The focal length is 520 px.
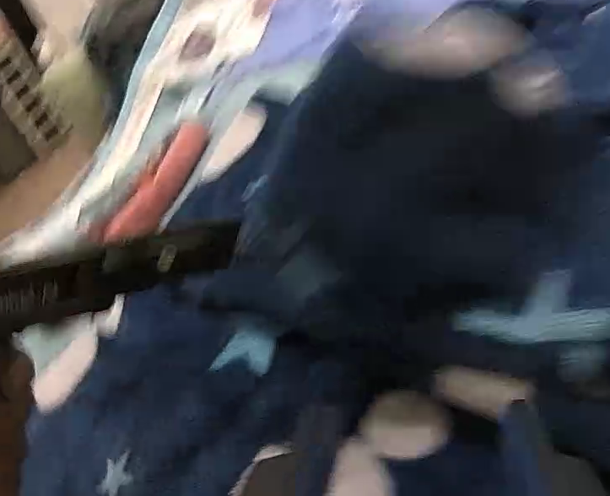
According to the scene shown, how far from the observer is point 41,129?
12.621ft

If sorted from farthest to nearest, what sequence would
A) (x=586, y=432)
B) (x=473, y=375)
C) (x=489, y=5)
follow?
(x=489, y=5) → (x=473, y=375) → (x=586, y=432)

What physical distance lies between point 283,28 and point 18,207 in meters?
3.062

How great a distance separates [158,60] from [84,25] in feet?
1.082

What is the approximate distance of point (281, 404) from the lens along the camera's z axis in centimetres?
18.2

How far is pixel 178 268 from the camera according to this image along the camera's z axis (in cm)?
17.0

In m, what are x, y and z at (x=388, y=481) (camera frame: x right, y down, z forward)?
(0.022, 0.068, 0.140)

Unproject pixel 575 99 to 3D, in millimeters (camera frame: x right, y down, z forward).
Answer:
(125, -73, 217)

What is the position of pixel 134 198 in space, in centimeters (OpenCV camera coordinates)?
(-19.7, -5.7, 57.5)

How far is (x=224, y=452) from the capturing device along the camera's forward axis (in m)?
0.178

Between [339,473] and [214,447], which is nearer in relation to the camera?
[339,473]

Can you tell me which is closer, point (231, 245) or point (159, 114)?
point (231, 245)

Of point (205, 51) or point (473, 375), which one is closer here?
point (473, 375)

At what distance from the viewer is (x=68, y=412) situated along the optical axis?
0.249 m

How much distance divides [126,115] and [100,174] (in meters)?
0.145

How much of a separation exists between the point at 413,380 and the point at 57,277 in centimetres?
11.3

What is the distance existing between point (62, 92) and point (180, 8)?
35.7 centimetres

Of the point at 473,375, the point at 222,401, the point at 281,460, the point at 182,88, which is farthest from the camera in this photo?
the point at 182,88

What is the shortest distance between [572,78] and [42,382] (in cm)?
34.5

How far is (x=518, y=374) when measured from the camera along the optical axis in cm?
13.6

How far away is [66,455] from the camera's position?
22.6 centimetres

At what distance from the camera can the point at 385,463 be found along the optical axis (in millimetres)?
145

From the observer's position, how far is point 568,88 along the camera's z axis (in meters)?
0.228
